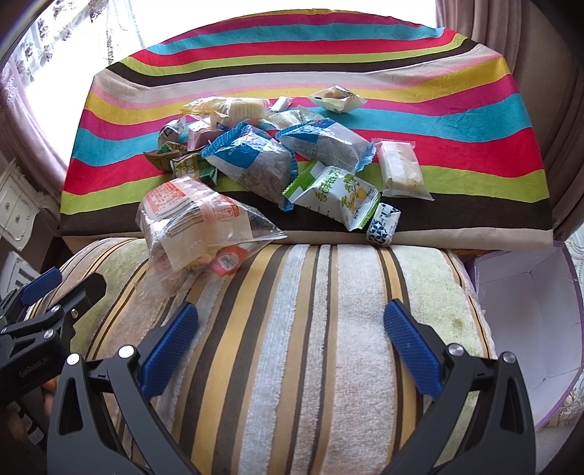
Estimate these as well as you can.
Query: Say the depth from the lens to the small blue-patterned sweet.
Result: 168 millimetres or so.
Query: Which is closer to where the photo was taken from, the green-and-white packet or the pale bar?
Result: The green-and-white packet is closer.
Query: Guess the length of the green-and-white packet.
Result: Around 67 millimetres long.
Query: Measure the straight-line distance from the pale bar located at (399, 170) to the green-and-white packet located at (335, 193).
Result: 82 millimetres
